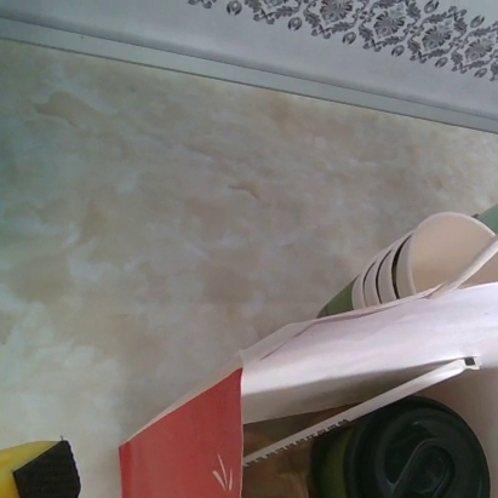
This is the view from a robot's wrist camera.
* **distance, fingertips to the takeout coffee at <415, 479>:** 18.5 cm.
